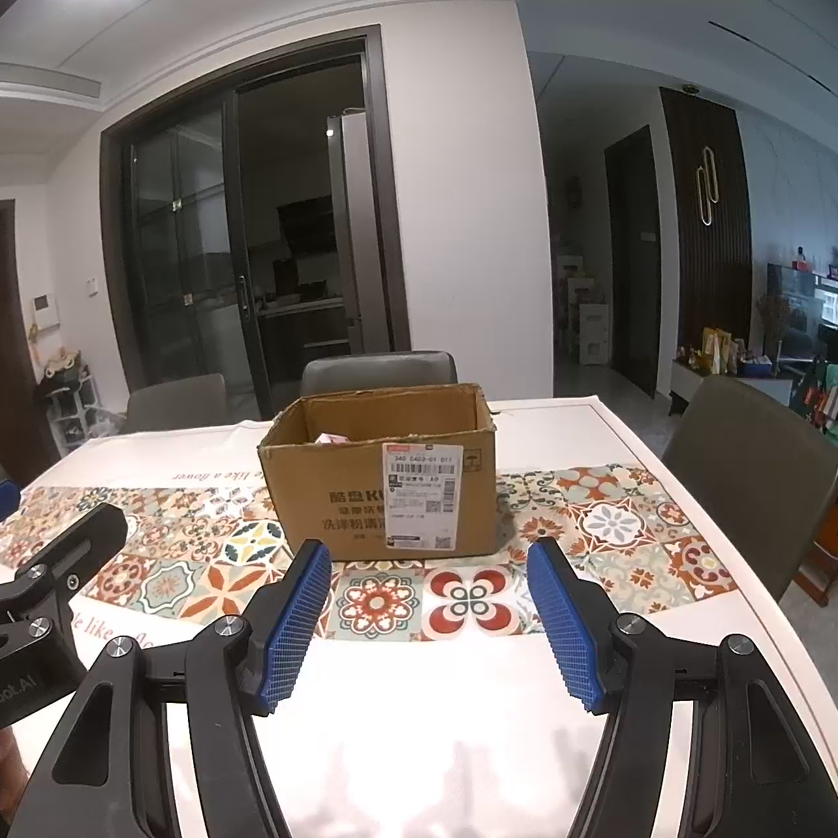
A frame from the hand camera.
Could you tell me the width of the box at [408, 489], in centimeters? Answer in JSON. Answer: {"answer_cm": 23.1}
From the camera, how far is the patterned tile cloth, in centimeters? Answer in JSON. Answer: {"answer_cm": 46.7}
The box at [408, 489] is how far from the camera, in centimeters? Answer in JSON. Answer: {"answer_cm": 39.0}
